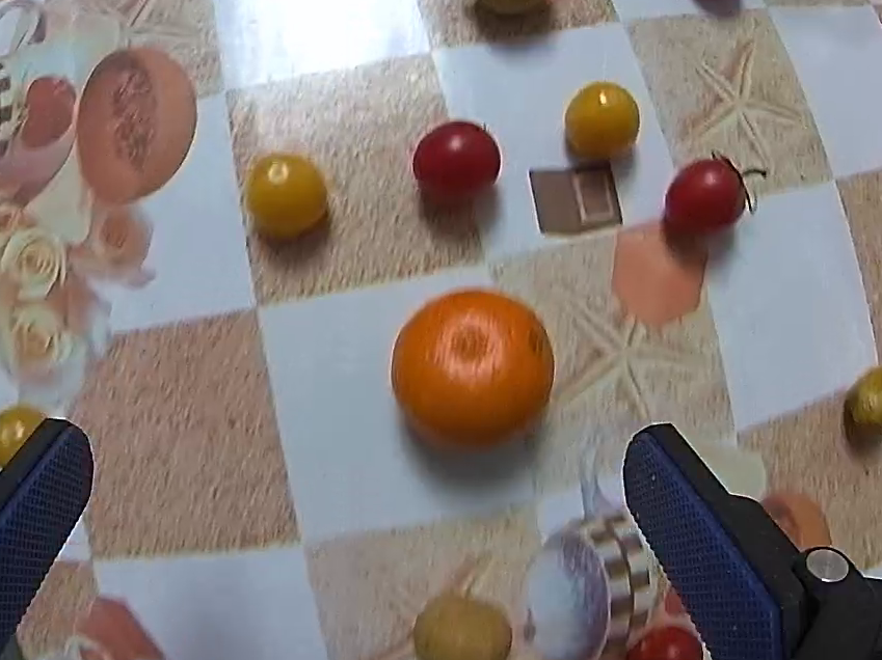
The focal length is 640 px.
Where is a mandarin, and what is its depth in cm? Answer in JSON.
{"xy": [472, 373], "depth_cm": 13.8}
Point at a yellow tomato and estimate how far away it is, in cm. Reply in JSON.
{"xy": [605, 119], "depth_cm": 16.3}
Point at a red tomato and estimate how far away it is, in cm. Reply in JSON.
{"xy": [668, 658], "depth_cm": 13.0}
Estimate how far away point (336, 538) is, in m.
0.160
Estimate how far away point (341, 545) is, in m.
0.159
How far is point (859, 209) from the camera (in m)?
0.167
